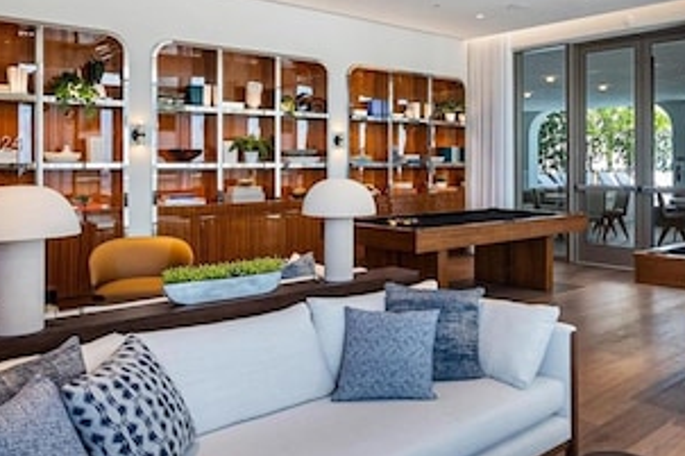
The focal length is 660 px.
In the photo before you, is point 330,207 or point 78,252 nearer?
point 330,207

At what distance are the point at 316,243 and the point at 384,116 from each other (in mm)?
2060

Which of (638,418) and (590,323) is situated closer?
(638,418)

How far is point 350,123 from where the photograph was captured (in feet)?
28.7

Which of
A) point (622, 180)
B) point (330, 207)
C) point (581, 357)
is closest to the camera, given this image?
point (330, 207)

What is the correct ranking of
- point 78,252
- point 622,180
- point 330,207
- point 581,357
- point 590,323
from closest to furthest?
point 330,207, point 581,357, point 590,323, point 78,252, point 622,180

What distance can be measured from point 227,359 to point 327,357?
46 cm

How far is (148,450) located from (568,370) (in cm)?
175

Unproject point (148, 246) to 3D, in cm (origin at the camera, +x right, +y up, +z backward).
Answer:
(-147, -11, -560)

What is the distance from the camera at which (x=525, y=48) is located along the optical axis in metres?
9.16

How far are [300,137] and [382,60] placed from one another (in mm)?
1547

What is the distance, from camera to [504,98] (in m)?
9.22

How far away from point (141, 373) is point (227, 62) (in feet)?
19.6

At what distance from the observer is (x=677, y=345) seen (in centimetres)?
479

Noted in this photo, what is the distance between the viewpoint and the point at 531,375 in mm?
2891

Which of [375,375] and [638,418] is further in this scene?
[638,418]

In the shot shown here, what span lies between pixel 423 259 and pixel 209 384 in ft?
13.4

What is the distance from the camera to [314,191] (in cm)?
343

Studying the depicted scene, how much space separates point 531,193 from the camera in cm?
955

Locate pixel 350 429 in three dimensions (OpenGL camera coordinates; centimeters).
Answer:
(5, -72, -255)

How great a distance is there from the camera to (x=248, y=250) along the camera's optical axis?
7770mm

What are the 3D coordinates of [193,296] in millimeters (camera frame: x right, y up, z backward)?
(-606, -273, -3042)

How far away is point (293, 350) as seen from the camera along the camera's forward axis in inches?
114
